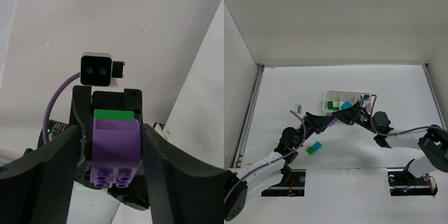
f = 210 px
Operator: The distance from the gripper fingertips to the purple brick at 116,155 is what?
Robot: 2.0 centimeters.
